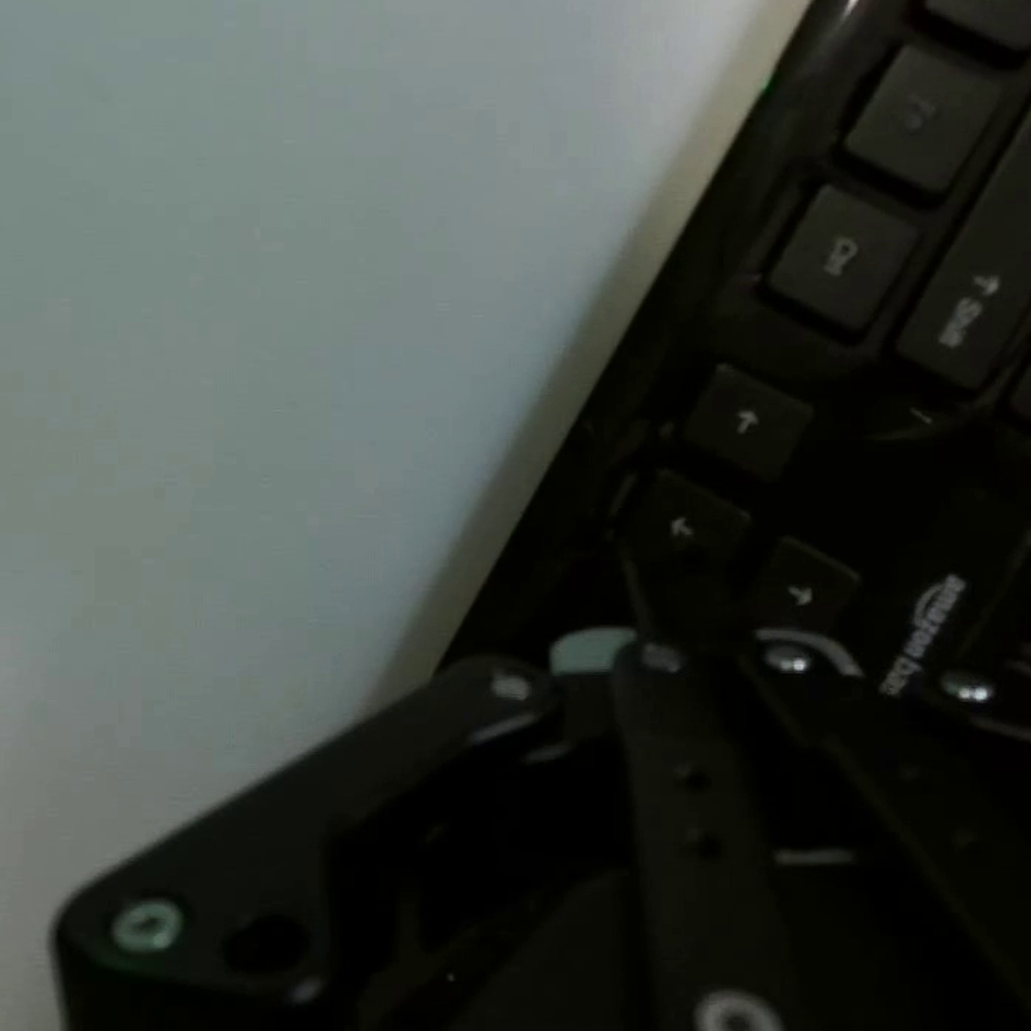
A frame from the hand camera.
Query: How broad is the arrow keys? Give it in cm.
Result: 1.7 cm
